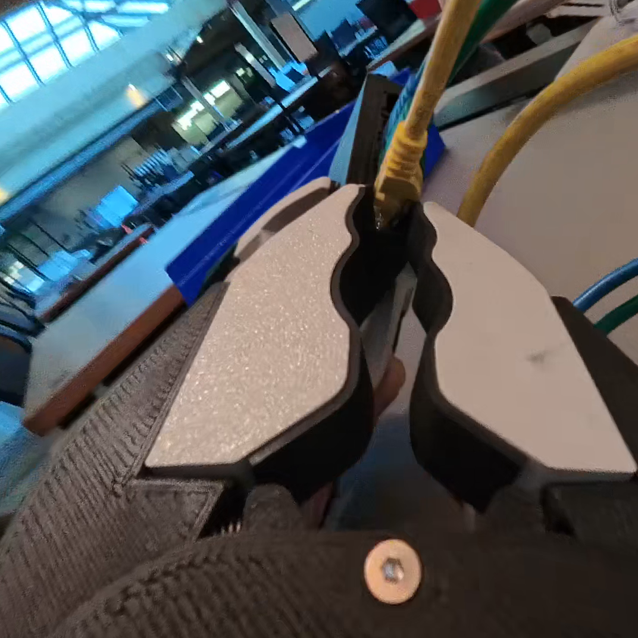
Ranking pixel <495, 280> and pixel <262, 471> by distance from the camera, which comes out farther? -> pixel <495, 280>
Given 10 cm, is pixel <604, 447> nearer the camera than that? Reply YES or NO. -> YES
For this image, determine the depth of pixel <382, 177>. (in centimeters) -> 12.2
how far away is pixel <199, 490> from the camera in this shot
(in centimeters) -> 6.9
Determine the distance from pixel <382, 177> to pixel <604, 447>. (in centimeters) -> 8.4
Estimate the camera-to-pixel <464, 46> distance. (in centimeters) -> 9.2
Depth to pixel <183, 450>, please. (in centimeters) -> 7.4
